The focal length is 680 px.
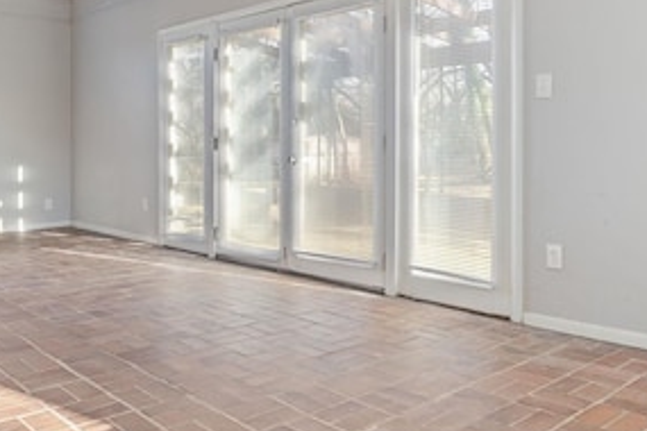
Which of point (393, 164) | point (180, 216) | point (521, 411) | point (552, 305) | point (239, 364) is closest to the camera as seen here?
point (521, 411)

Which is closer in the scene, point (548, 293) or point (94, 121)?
point (548, 293)

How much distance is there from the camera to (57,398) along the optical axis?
2.62m

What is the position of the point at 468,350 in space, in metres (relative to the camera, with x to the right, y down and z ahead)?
(0.67, 0.61, 3.24)

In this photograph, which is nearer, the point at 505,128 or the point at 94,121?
the point at 505,128

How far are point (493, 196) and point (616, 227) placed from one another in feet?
2.21

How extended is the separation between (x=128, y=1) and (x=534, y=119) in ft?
15.4

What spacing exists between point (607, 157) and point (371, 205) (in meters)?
1.61

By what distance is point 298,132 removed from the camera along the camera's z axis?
16.5 feet

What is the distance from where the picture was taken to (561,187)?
3520mm

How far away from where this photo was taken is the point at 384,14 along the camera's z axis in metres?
4.29

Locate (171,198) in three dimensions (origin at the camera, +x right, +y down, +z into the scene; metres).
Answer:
(-1.43, -0.18, 6.40)

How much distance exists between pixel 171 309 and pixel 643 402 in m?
2.50

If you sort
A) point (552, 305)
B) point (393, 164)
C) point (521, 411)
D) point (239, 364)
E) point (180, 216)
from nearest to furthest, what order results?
1. point (521, 411)
2. point (239, 364)
3. point (552, 305)
4. point (393, 164)
5. point (180, 216)

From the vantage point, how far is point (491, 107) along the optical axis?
3745mm

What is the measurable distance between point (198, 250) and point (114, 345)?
112 inches

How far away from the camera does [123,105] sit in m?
6.90

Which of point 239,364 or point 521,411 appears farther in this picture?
point 239,364

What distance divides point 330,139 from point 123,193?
3.07m

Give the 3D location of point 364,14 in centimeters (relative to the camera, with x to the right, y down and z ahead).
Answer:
(27, -135, 444)

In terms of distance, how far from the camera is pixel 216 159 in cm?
579

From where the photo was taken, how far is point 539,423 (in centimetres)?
242

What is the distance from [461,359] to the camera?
3.10m
